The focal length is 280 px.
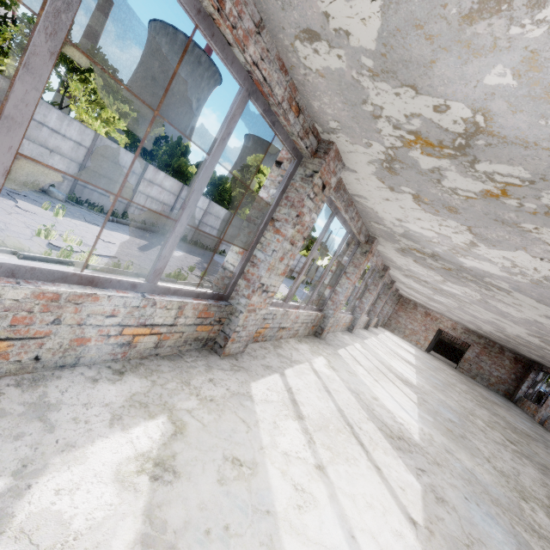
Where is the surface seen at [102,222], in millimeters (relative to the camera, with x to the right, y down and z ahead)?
(-8390, -2574, 13391)

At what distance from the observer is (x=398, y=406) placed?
5629 millimetres

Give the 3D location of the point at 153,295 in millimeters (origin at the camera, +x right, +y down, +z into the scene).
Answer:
(-1193, 198, 2697)

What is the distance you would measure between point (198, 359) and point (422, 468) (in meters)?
3.32

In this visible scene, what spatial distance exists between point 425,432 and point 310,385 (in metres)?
2.53

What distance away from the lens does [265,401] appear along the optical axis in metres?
3.29

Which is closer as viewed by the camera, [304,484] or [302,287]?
[304,484]

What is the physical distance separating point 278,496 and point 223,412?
0.87 metres

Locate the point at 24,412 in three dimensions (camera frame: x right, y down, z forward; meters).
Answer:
(-1.59, 0.88, 1.75)

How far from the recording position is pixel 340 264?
779 cm

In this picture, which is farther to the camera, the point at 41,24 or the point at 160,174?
the point at 160,174

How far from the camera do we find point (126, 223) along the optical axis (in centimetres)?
1512

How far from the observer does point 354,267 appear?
7.60m

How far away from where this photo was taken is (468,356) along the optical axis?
2117 cm

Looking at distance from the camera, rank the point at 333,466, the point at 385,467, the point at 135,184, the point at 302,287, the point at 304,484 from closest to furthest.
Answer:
the point at 304,484 → the point at 333,466 → the point at 385,467 → the point at 135,184 → the point at 302,287

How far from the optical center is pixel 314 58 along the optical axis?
2283 millimetres

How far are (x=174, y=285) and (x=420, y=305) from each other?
24288mm

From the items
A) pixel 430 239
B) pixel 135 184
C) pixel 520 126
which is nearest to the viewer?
pixel 520 126

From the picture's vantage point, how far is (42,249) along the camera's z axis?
709cm

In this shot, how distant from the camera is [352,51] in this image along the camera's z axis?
79.6 inches

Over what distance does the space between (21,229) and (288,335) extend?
7880 millimetres

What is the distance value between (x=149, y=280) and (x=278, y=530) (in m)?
2.22

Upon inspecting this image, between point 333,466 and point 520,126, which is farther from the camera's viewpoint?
point 333,466
